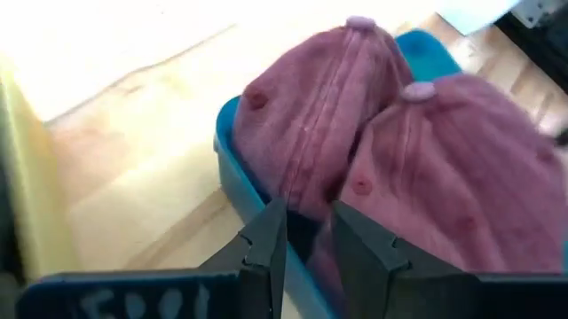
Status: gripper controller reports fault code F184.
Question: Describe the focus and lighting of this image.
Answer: Blurry, with a bright, washed-out upper left

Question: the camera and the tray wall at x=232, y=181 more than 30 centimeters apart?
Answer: No.

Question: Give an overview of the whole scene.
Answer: Two dusty pink caps with buttons on top sit in a blue container on a light wooden surface. Dark gripper fingers reach in from the bottom edge. A blurred yellow object is at the left, and part of something dark shows in the upper right corner.

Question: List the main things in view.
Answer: Two caps, a container, gripper fingers, a wooden surface, a yellow object

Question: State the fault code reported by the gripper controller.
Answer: The gripper controller reports fault code F184.

